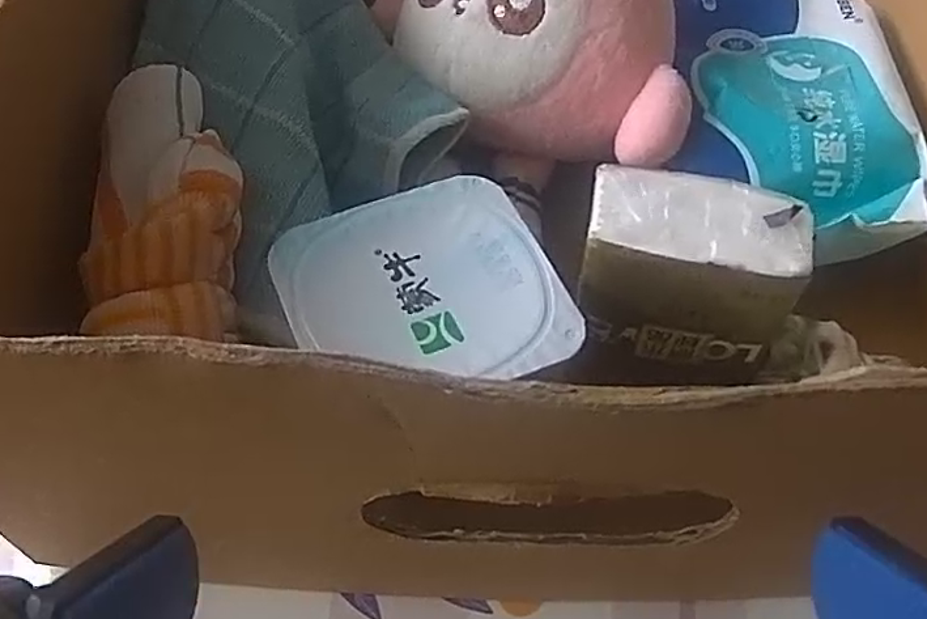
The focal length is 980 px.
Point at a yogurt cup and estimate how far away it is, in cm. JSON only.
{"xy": [426, 284], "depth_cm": 23.5}
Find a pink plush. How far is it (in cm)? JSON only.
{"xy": [538, 22], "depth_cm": 28.6}
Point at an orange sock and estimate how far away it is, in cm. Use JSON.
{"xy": [165, 219], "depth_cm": 24.4}
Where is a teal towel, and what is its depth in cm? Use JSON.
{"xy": [250, 22], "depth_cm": 29.4}
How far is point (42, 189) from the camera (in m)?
0.236
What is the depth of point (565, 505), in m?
0.213
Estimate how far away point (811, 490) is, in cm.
19.5
